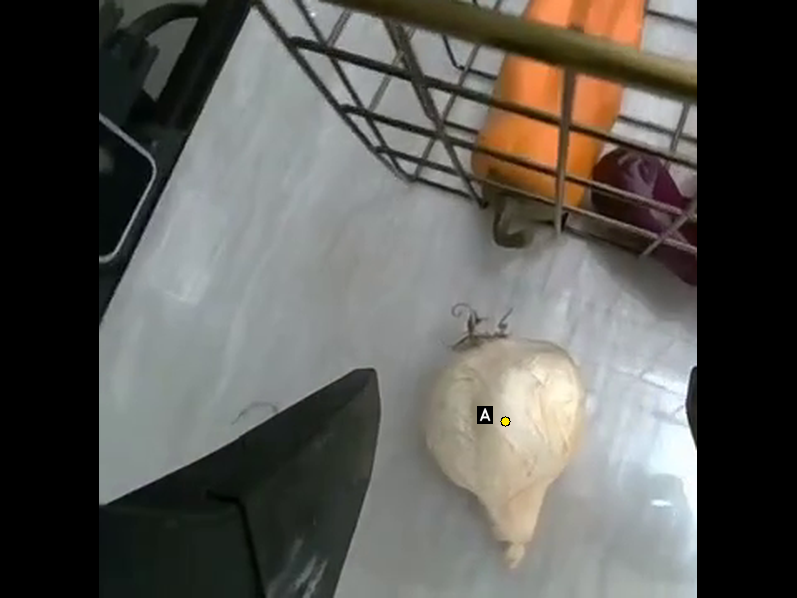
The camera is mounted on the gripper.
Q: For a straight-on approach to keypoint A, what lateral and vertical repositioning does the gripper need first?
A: left 0.00m, down 0.02m
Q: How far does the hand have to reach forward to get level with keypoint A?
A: 0.02m
